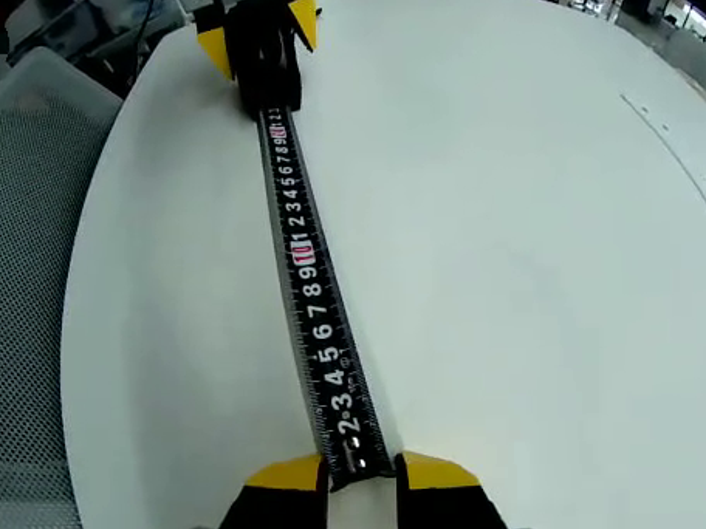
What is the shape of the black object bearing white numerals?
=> It is a long, narrow, straight strip.
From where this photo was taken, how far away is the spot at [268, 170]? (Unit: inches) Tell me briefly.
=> It's about 7.4 inches away.
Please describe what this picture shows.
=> A black measuring tape with white numerals is extended across a white surface, with black and yellow gripper fingers at its near end and a dark object with yellow parts at its far end.
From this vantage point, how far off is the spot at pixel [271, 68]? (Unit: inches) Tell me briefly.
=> Maybe 7.5 inches.
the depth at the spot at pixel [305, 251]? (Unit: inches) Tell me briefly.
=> That's 6.1 inches.
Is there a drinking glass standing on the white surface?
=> No, there is not.
